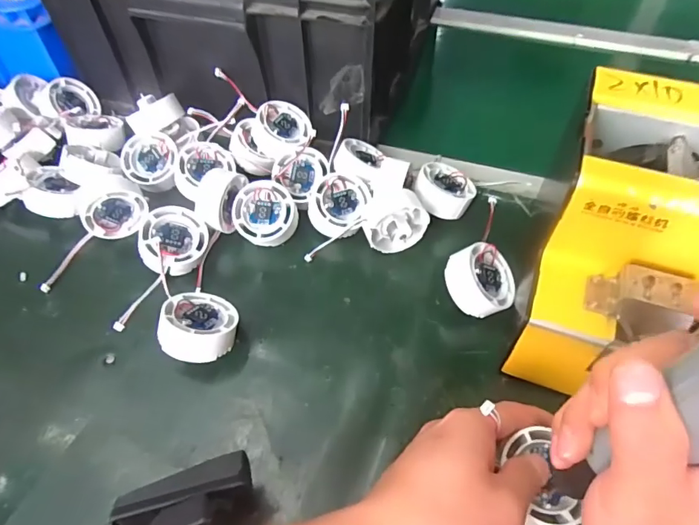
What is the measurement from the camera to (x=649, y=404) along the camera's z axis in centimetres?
16.1

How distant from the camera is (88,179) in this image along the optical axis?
441mm

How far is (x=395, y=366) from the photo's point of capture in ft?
1.155

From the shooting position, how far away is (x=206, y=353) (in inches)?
13.10

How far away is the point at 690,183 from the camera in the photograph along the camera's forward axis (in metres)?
0.261

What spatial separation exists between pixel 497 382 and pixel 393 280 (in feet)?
0.383

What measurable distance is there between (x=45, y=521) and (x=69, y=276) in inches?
8.05

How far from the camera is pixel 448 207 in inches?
16.62

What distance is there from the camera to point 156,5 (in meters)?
0.422

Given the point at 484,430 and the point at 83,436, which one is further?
the point at 83,436

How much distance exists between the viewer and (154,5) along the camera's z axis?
1.386ft

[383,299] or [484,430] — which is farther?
[383,299]

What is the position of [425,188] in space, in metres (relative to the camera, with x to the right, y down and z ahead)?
(0.068, -0.066, 0.423)

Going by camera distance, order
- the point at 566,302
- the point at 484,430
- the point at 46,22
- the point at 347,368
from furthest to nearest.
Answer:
the point at 46,22
the point at 347,368
the point at 566,302
the point at 484,430

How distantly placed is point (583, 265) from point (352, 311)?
6.81 inches

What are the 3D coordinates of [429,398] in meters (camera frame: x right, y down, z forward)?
(0.057, 0.097, 0.338)

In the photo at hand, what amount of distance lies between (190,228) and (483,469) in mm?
297

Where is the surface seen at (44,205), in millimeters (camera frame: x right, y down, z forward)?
(-275, -51, 427)

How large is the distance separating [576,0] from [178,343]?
0.947 m

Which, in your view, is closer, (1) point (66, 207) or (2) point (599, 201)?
(2) point (599, 201)

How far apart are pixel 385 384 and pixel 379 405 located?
17 millimetres

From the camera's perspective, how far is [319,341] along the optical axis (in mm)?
370

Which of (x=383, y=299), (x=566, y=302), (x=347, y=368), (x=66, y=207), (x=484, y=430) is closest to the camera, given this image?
(x=484, y=430)
